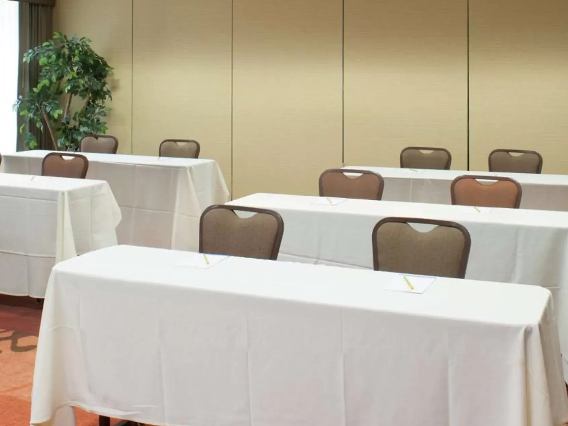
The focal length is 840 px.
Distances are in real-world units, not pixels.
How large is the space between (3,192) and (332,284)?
318 cm

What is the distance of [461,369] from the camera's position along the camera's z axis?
102 inches

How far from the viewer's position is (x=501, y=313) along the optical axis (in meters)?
2.61

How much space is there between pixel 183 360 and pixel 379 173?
128 inches

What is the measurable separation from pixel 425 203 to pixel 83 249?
2.28 metres

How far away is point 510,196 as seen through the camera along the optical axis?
16.5 ft

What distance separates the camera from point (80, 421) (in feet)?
12.2

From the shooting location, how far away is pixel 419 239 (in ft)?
11.9

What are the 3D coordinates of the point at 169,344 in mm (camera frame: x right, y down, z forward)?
(-409, 469, 3034)

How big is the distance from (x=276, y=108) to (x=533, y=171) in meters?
3.22

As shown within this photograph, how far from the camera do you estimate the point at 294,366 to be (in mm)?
2833

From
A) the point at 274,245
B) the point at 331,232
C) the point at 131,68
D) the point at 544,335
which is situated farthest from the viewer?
the point at 131,68

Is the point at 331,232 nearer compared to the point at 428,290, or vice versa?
the point at 428,290

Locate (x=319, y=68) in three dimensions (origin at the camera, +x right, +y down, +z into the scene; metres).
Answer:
(0.36, -1.49, 8.57)

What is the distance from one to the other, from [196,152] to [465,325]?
5.24m

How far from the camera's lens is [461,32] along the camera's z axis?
7.91 meters

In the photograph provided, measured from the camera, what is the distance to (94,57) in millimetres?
9134

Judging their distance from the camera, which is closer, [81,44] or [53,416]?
[53,416]

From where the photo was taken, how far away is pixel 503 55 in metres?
7.77

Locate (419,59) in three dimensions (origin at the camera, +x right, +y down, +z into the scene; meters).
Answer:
(1.33, -1.51, 8.12)

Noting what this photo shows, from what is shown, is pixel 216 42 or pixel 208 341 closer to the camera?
pixel 208 341

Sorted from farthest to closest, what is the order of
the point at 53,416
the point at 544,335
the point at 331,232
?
the point at 331,232 → the point at 53,416 → the point at 544,335

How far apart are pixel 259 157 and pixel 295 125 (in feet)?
1.78
